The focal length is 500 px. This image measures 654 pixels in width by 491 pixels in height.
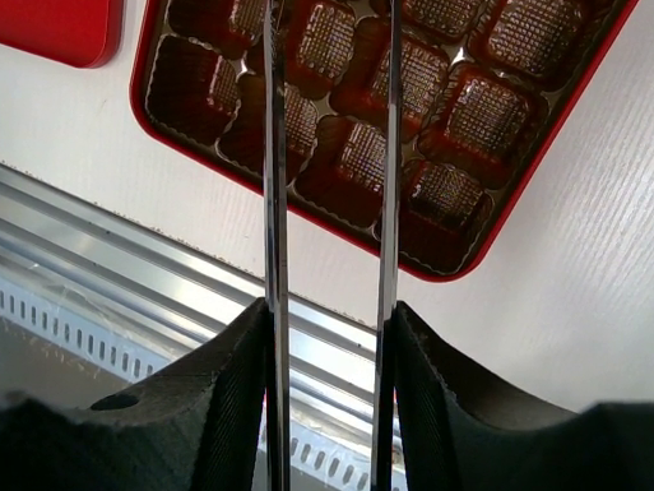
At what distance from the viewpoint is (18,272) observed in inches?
15.45

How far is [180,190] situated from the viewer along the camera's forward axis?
1.043 feet

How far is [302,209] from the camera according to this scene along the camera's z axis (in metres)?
0.23

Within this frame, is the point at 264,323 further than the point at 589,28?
No

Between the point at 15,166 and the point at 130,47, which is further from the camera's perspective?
the point at 15,166

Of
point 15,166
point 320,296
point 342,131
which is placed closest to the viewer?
point 342,131

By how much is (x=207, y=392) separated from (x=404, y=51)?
20.6cm

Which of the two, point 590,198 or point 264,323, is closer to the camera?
point 264,323

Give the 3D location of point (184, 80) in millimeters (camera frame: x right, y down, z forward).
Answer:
(-74, -85, 261)

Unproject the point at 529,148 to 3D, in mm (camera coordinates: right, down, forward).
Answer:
(80, -38, 194)

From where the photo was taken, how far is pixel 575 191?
240 millimetres

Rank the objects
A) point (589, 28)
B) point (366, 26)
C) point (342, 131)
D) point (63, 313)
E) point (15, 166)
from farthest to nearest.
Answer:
1. point (63, 313)
2. point (15, 166)
3. point (342, 131)
4. point (366, 26)
5. point (589, 28)

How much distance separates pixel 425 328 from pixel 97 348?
0.34 metres

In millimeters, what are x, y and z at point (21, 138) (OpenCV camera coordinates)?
(-212, -74, 349)

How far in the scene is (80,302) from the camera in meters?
0.38

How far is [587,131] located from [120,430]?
24.3 centimetres

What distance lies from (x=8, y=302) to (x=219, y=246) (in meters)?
0.21

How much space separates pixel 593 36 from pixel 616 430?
184 millimetres

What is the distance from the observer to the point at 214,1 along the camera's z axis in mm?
247

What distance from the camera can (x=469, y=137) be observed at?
0.24m

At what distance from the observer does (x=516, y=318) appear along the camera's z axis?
270mm

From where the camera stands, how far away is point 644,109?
0.718ft

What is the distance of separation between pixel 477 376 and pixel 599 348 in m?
0.21
